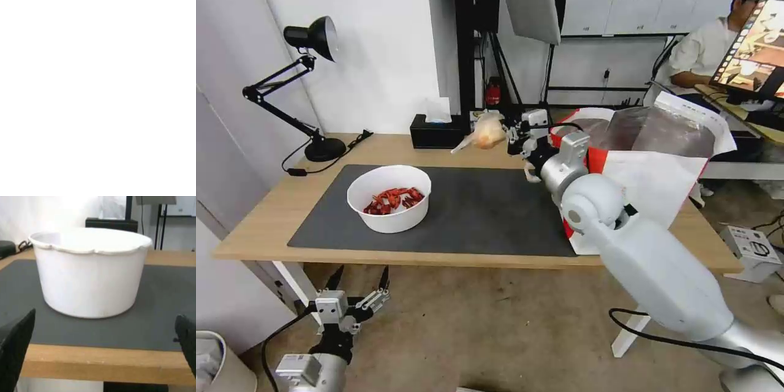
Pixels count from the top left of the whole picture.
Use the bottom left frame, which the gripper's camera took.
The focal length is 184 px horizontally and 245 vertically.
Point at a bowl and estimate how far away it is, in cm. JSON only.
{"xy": [90, 275], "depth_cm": 28.6}
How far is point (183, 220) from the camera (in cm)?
277.6
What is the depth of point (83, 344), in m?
0.278
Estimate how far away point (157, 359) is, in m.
0.263
